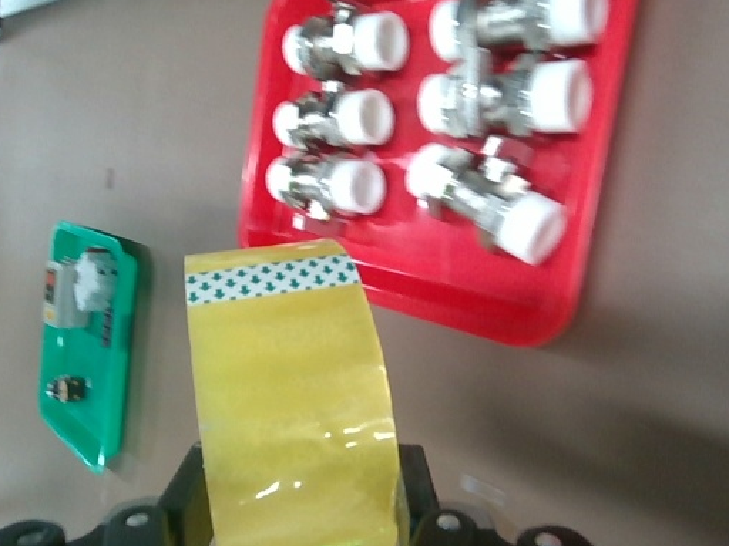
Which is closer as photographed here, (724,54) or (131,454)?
(724,54)

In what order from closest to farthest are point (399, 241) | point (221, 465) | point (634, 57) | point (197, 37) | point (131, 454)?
point (221, 465), point (634, 57), point (399, 241), point (197, 37), point (131, 454)

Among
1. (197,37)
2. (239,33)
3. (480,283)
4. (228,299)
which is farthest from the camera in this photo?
(197,37)

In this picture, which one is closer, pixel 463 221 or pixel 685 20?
pixel 685 20

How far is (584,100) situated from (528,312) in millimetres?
131

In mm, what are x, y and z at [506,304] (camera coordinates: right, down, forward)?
(94, 21, 371)

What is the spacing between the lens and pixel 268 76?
0.508m

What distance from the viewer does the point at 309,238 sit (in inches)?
19.72

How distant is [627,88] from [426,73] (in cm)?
14.8

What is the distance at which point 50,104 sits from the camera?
0.961 m

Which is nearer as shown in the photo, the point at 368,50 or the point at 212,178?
the point at 368,50

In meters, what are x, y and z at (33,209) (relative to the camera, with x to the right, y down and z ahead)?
(-0.624, -0.120, 1.013)

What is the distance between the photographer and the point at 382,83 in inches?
17.66

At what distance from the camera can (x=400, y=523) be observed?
0.431 ft

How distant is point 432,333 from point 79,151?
725mm

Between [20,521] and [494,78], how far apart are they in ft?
3.963

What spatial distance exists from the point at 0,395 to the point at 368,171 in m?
1.113

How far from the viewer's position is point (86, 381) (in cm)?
83.7

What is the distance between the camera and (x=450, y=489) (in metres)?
0.408

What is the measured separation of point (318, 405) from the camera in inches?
5.21

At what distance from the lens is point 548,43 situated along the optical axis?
12.84 inches

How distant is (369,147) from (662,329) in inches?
10.09

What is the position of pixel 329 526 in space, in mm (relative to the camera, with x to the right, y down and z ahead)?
(-8, 60, 130)
